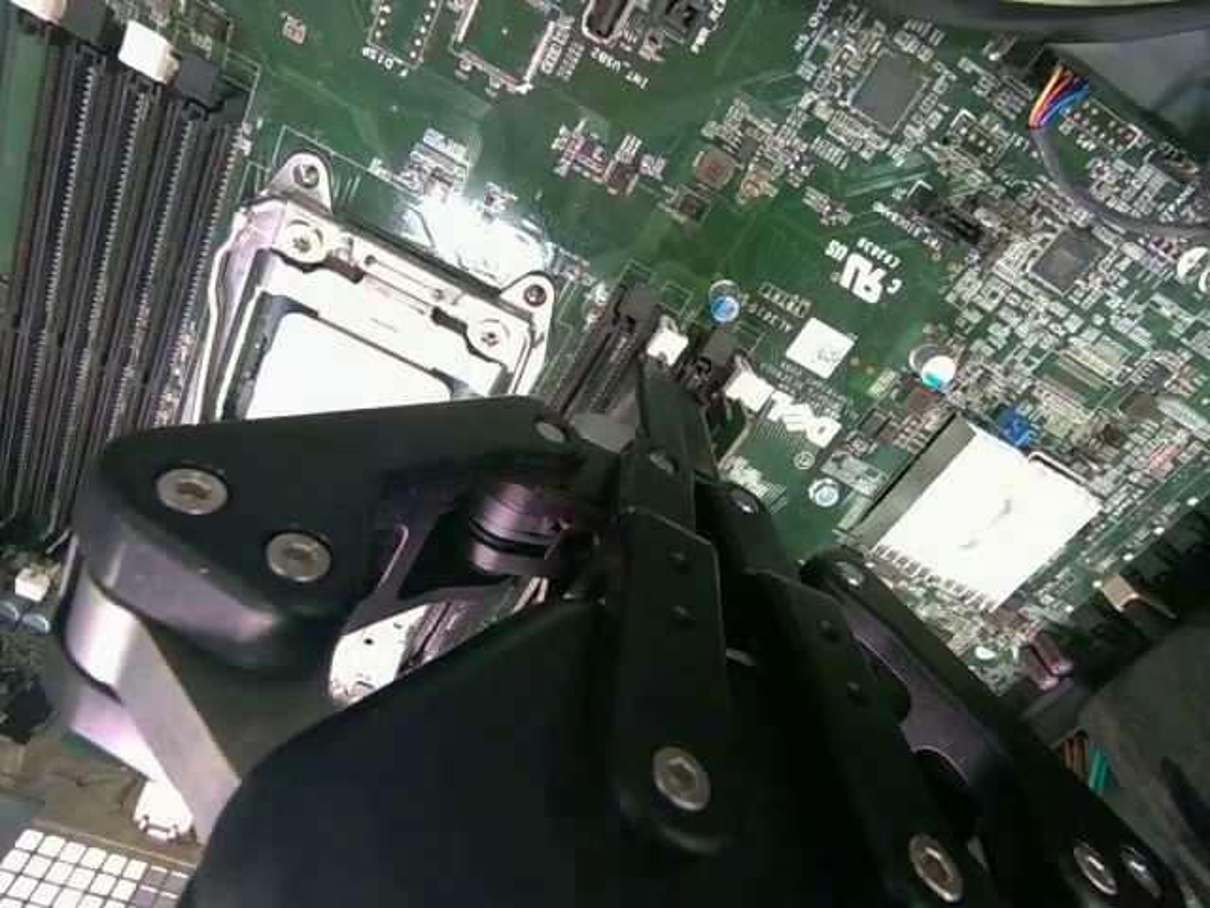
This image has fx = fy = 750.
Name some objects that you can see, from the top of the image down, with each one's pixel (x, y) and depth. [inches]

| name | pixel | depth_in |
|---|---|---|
| multicolored wire | [1061, 89] | 5.4 |
| black cable | [1046, 150] | 5.7 |
| green motherboard | [861, 197] | 6.5 |
| cylindrical capacitor | [723, 296] | 6.9 |
| black RAM slot | [709, 360] | 6.5 |
| cylindrical capacitor | [933, 364] | 6.9 |
| silver heatsink | [976, 515] | 7.6 |
| cylindrical capacitor | [36, 621] | 8.7 |
| cylindrical capacitor | [1048, 649] | 8.7 |
| cylindrical capacitor | [1029, 661] | 8.9 |

